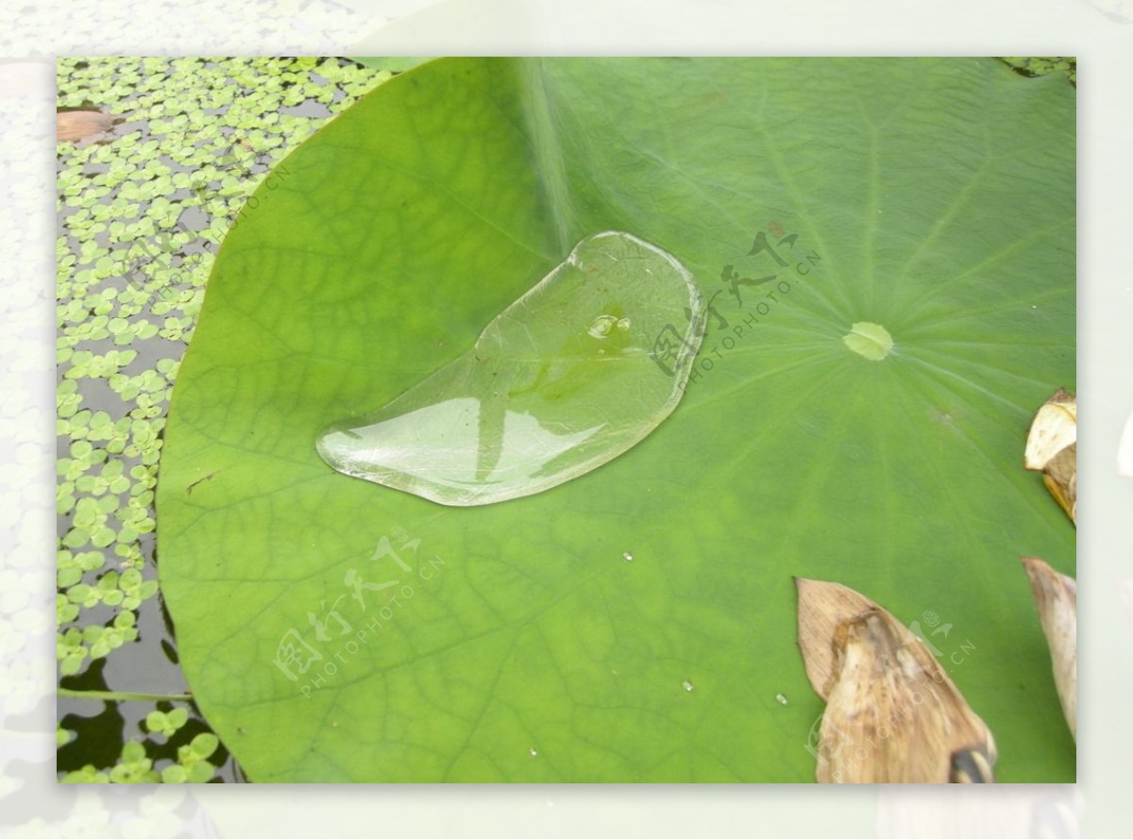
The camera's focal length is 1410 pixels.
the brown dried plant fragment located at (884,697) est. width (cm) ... 4.6
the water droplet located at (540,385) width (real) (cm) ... 5.7
